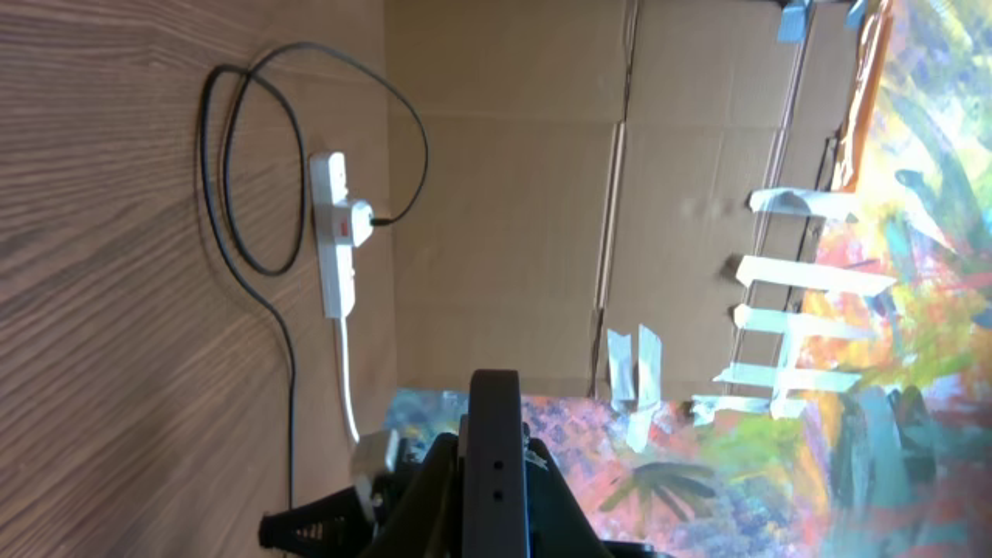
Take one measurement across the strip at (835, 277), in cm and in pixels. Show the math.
Real size ~ 33.6 cm
Edge pixels: (738, 270), (893, 282)
Size in pixels = sqrt((893 - 738)**2 + (282 - 270)**2) = 155 px
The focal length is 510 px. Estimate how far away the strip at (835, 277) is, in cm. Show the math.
Depth = focal length * real size / size in pixels = 510 * 33.6 / 155 = 110.6 cm
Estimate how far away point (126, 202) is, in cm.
29.8
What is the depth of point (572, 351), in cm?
110.7
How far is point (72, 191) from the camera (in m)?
0.260
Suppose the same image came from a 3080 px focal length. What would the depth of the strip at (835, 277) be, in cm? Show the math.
Depth = focal length * real size / size in pixels = 3080 * 33.6 / 155 = 667.7 cm
